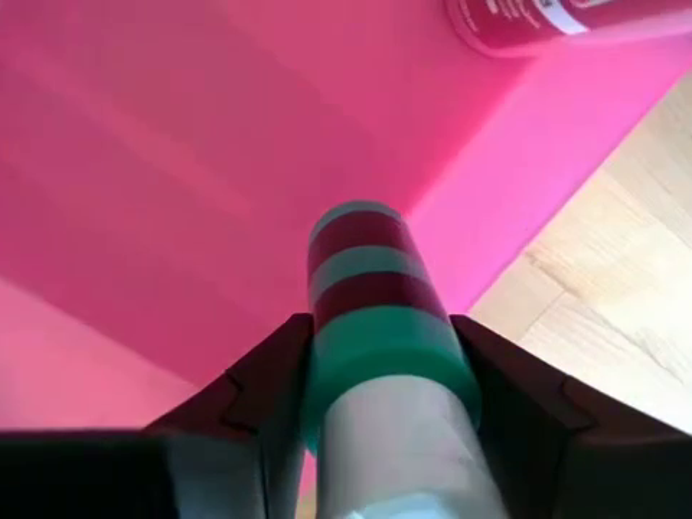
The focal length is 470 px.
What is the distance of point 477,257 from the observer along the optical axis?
137 millimetres

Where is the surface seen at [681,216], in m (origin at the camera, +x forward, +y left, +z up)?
(0.202, -0.145, 0.018)

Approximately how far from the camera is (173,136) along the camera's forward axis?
0.179 metres

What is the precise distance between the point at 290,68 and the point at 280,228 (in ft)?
0.204

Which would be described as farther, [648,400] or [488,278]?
[648,400]

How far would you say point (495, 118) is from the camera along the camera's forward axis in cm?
18.2

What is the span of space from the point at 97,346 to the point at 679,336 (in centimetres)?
27.1

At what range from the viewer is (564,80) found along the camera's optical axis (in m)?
0.179

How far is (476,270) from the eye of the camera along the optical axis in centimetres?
13.7

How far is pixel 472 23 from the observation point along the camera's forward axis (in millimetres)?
154

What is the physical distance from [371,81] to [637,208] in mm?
126

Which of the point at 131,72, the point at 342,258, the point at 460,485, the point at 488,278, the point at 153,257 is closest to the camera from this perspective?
the point at 460,485

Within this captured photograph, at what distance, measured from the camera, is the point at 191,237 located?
193 millimetres

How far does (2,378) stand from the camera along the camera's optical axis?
212mm

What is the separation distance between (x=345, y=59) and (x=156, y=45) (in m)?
0.069

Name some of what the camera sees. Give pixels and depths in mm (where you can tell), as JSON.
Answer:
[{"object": "tray floor", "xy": [100, 173], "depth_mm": 182}, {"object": "red bottle", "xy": [574, 22]}]

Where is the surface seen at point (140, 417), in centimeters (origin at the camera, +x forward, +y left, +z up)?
(22.4, 9.9, -7.6)

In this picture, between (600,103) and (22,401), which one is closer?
(600,103)
